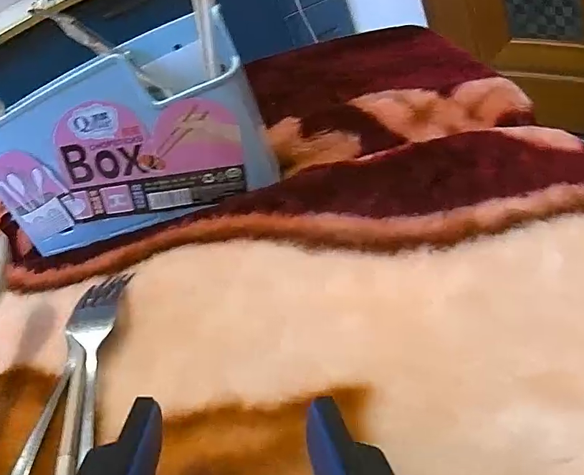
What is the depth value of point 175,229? 25.1 centimeters.
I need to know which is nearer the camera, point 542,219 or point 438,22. Point 542,219.
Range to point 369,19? 147.0 centimeters.
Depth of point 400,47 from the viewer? 40.9 centimeters.
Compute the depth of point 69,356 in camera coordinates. 18.4 centimeters.
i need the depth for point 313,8 132.2 centimeters.
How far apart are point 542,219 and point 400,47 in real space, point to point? 30.0 centimeters.
